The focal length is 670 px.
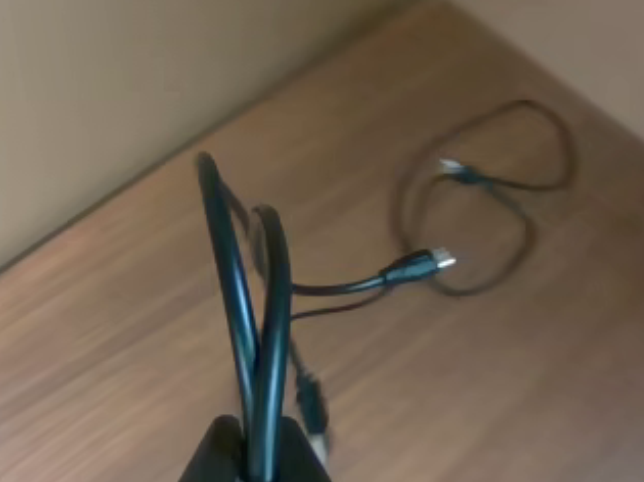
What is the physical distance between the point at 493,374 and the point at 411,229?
5.16 inches

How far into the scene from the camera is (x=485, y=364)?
514 millimetres

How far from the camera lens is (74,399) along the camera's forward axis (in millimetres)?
486

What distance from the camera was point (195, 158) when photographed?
58.5cm

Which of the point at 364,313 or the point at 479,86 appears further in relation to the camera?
the point at 479,86

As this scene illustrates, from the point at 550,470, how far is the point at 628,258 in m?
0.187

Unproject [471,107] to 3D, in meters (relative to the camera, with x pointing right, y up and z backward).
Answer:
(0.136, 0.125, -0.623)

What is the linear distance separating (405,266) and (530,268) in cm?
9.9

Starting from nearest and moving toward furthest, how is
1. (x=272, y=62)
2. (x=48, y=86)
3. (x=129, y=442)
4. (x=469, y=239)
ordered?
(x=48, y=86) < (x=129, y=442) < (x=469, y=239) < (x=272, y=62)

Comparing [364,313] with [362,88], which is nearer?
[364,313]

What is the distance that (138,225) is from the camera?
0.553 m

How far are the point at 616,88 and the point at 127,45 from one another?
418 millimetres

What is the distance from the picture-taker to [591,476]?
483 millimetres

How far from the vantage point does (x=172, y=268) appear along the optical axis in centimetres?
53.6

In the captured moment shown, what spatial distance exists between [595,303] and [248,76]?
1.133ft

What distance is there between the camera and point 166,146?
1.888ft

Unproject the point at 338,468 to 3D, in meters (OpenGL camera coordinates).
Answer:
(0.010, -0.159, -0.476)

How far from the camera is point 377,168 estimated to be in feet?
1.931

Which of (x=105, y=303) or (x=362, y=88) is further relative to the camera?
(x=362, y=88)

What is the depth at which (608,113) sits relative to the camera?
0.621m

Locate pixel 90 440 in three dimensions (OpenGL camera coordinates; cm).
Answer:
(-16.8, -14.5, -47.4)

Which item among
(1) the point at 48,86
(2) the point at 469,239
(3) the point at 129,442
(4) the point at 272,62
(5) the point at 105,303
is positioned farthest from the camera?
(4) the point at 272,62

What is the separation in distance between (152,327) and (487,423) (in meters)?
0.259
